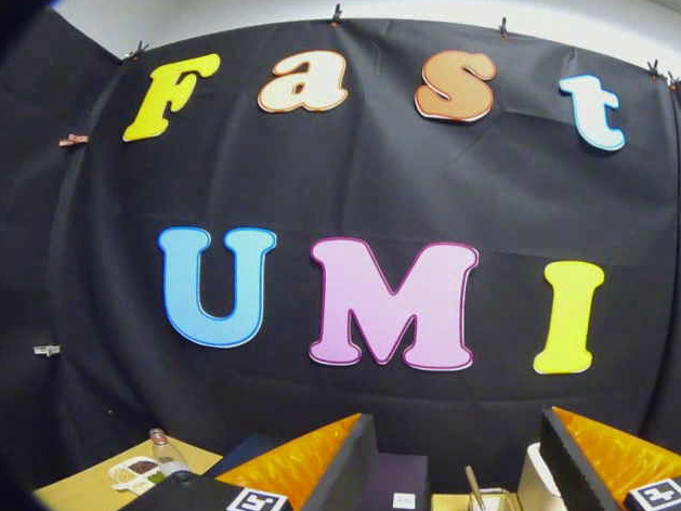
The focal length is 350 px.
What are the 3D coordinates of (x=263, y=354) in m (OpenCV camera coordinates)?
(-0.196, 0.261, 0.811)

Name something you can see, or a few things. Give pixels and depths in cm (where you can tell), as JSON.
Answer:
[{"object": "bottle", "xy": [165, 451]}, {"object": "white container", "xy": [544, 495], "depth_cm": 38.2}]

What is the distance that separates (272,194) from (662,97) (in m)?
1.232

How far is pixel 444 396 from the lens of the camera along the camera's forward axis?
729 mm

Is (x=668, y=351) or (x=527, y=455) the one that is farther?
(x=668, y=351)

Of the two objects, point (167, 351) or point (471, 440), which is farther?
point (167, 351)

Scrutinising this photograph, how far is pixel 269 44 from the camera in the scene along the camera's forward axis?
0.876 m

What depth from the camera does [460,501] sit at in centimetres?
55.1

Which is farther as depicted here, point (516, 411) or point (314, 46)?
point (314, 46)

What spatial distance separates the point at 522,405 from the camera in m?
0.694

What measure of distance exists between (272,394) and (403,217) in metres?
0.576

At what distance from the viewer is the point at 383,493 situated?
396mm

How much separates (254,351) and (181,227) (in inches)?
15.70

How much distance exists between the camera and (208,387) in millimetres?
832

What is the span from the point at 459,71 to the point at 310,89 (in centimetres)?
39.3

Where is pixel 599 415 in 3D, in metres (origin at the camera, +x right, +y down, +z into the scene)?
(0.642, 0.495, 0.656)

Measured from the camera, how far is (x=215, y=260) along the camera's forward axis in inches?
33.23

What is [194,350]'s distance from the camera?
0.842 meters
